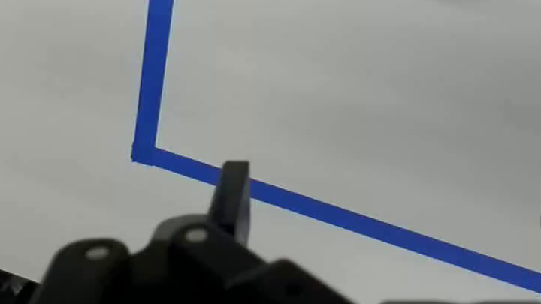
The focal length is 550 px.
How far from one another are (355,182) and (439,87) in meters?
0.13

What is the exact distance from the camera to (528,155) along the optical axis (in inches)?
18.86

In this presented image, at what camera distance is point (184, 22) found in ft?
1.66

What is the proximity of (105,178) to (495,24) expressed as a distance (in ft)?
1.43

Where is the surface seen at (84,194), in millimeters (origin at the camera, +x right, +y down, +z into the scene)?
(-214, 48, 648)

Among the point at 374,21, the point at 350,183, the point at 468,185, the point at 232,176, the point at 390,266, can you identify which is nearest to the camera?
the point at 232,176

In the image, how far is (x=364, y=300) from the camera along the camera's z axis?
0.61m

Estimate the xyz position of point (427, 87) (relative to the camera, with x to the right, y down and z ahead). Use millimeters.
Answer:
(137, -57, 474)

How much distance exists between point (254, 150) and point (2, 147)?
0.30 metres

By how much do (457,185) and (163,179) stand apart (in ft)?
1.00

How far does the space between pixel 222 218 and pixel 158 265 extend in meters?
0.02

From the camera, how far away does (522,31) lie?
1.410ft

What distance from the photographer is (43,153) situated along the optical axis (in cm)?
63.4

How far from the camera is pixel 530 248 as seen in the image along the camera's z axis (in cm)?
52.4

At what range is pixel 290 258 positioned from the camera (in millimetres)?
612

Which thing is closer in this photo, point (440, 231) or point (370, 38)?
point (370, 38)

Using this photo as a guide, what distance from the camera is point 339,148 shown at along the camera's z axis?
528 mm

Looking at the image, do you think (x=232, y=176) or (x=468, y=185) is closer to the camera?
(x=232, y=176)

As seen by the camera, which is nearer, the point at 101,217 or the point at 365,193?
the point at 365,193

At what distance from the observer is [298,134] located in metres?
0.53

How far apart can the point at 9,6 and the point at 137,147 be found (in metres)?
0.19

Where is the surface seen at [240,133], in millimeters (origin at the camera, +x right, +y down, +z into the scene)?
(-30, -18, 550)

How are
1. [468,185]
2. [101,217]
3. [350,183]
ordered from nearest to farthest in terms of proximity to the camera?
[468,185], [350,183], [101,217]
